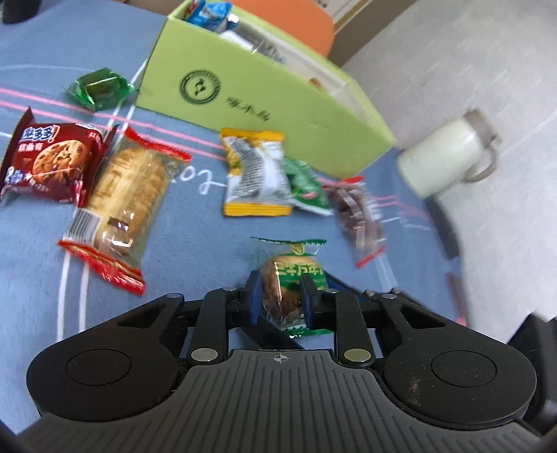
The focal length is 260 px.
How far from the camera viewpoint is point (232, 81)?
0.20 m

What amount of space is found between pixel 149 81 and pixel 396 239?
1.254 ft

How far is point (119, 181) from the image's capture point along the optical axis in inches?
5.26

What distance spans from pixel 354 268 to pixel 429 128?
24.75 inches

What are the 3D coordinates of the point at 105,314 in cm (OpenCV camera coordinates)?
(-10.0, 5.2, 11.3)

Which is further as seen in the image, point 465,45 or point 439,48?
point 439,48

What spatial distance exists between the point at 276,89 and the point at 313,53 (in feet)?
0.59

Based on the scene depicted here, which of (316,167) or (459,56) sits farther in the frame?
(459,56)

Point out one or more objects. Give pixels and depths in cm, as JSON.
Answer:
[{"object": "blue table", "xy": [195, 244], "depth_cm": 17.4}]

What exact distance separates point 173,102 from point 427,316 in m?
0.24

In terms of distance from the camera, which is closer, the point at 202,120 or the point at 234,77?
the point at 234,77

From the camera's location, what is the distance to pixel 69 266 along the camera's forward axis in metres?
0.11

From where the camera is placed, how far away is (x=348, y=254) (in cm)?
27.9

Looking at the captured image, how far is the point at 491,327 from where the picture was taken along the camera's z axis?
0.43m

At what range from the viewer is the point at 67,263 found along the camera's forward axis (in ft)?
0.36

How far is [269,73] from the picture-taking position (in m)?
0.20

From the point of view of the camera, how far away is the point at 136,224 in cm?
13.1

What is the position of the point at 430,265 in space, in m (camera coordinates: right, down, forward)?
(0.273, 0.084, 0.428)
